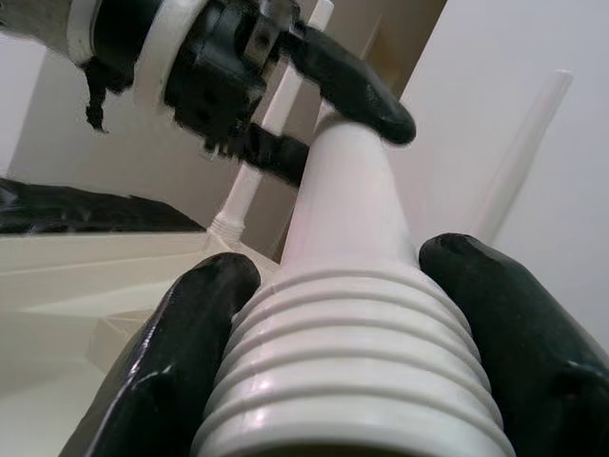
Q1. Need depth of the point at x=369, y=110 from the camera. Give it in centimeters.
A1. 15.2 cm

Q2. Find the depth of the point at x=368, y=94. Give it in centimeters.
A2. 15.2 cm

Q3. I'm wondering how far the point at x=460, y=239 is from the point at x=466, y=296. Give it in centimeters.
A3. 1.6 cm

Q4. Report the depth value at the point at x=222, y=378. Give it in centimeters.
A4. 6.2 cm

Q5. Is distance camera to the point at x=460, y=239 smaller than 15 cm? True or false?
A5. true

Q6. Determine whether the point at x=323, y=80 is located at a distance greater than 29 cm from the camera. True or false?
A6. false

